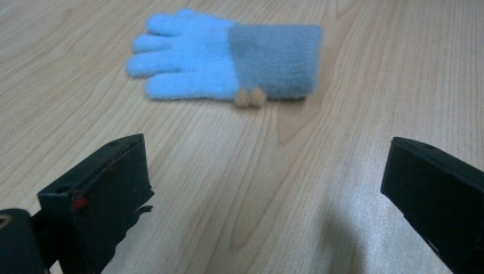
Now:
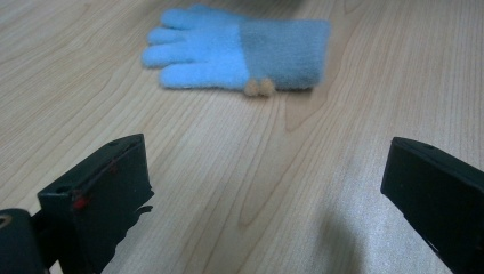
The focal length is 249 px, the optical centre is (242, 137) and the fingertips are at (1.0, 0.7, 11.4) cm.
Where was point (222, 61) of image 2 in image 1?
[210, 69]
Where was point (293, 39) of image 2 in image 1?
[285, 46]
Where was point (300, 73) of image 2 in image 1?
[292, 82]
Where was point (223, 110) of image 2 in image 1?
[212, 122]
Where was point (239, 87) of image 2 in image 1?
[229, 97]
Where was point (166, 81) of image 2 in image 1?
[152, 92]
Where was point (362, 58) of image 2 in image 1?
[355, 64]
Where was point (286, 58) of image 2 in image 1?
[277, 67]
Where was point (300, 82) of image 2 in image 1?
[292, 92]
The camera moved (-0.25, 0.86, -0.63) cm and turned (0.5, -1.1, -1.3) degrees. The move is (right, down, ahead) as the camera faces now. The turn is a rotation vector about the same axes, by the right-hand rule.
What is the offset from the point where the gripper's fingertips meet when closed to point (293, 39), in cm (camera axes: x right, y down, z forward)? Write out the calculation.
In image 1: (285, 46)
Lens distortion: small
Corrected for the turn = (285, 46) rotated by (-0.5, 1.1, 1.3) degrees = (292, 49)
Shift in y = 49 − 39 = 10 px
Pixels from centre = 49 − 137 = -88 px
Depth = (focal length × move down − pixels from centre × move ahead) ÷ shift = (249 × 0.86 − (-88) × (-0.63)) ÷ 10 = (214.14 − 55.44) ÷ 10 = 158.7 ÷ 10 = 15.9 cm
Right of the camera = (x − centre x) × depth ÷ focal length = (293 − 242) × 15.9 ÷ 249 = 3.3 cm
Down from the camera = (y − centre y) × depth ÷ focal length = (39 − 137) × 15.9 ÷ 249 = -6.3 cm
From the fingertips = (right, down, depth) − fingertips = (3.3, -6.3, 15.9) − (1.0, 0.7, 11.4) = (2.3, -7.0, 4.5) cm
If I closed now, would that point be between the fingertips? no
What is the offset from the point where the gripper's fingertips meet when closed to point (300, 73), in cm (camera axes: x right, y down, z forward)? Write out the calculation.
In image 1: (292, 82)
Lens distortion: small
Corrected for the turn = (292, 82) rotated by (-0.5, 1.1, 1.3) degrees = (298, 85)
Shift in y = 85 − 73 = 12 px
Pixels from centre = 85 − 137 = -52 px
Depth = (focal length × move down − pixels from centre × move ahead) ÷ shift = (249 × 0.86 − (-52) × (-0.63)) ÷ 12 = (214.14 − 32.76) ÷ 12 = 181.38 ÷ 12 = 15.1 cm
Right of the camera = (x − centre x) × depth ÷ focal length = (300 − 242) × 15.1 ÷ 249 = 3.5 cm
Down from the camera = (y − centre y) × depth ÷ focal length = (73 − 137) × 15.1 ÷ 249 = -3.9 cm
From the fingertips = (right, down, depth) − fingertips = (3.5, -3.9, 15.1) − (1.0, 0.7, 11.4) = (2.5, -4.6, 3.7) cm
If I closed now, would that point be between the fingertips? no
